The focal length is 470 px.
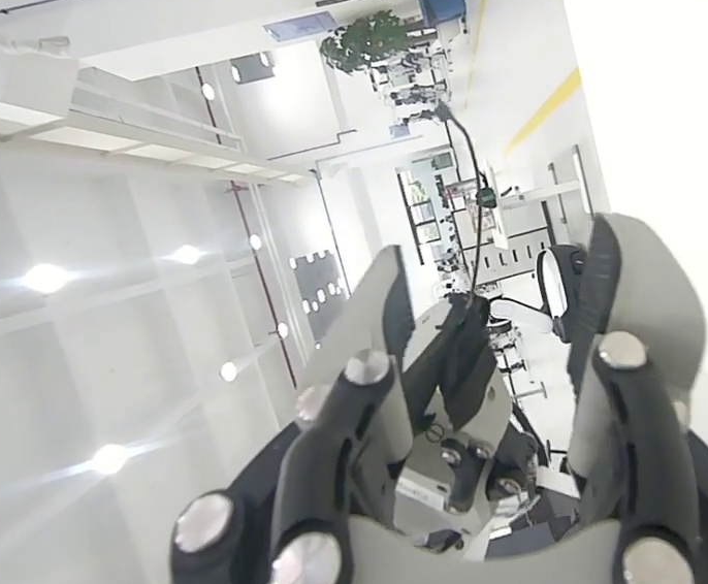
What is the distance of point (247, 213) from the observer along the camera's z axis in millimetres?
8133

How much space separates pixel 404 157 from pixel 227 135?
261.4 centimetres

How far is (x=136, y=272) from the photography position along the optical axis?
633.3 centimetres

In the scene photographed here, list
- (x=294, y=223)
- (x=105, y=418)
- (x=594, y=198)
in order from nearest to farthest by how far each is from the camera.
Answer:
(x=594, y=198) → (x=105, y=418) → (x=294, y=223)

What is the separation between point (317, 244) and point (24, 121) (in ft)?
12.570

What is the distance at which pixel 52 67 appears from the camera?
4927mm

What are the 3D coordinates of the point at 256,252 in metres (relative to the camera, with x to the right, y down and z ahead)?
(-1.455, -0.703, 8.242)

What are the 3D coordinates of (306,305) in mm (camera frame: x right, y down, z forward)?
(-678, 187, 8309)

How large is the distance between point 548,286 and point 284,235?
18.946ft

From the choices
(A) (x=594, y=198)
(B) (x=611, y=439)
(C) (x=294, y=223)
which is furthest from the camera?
(C) (x=294, y=223)

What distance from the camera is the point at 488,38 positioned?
3.910m

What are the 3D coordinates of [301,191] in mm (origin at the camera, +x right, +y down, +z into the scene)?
(-748, -1675, 7888)

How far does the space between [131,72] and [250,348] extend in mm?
3829

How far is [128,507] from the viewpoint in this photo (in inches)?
216.12

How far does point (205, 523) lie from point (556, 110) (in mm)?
3238

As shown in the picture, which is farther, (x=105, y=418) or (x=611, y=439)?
(x=105, y=418)

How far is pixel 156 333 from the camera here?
6.253m

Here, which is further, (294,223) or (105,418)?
(294,223)

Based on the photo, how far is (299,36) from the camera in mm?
4951

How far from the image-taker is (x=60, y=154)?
5.964 m

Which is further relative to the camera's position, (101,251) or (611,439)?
(101,251)

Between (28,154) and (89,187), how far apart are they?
589mm

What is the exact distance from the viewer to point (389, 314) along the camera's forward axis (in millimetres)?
109
